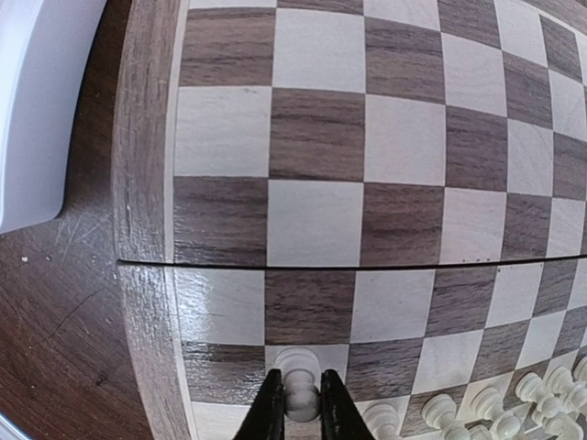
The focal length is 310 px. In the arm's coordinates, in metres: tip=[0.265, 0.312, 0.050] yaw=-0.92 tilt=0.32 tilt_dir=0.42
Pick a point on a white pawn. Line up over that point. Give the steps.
White pawn: pixel (438, 412)
Going straight down, the gripper lands at: (303, 384)
Gap right in the image ≈ 0.059 m
Gap up in the image ≈ -0.033 m
Image right, in the arm's axes = (cos(yaw), sin(yaw)) = (cos(-0.92), sin(-0.92)) = (0.606, -0.796)
Image up, in the arm's axes = (-sin(yaw), cos(yaw)) = (0.796, 0.606)
Move = gap right × image right + gap up × image up = 0.059 × (0.606, -0.796) + (-0.033) × (0.796, 0.606) = (0.009, -0.067) m
New position = tip + move = (0.265, 0.312) + (0.009, -0.067) = (0.274, 0.245) m
Length of the move = √(0.009² + (-0.067)²) = 0.068 m
Lined up to begin with (within 0.02 m)? 0.068 ≥ 0.02, so no
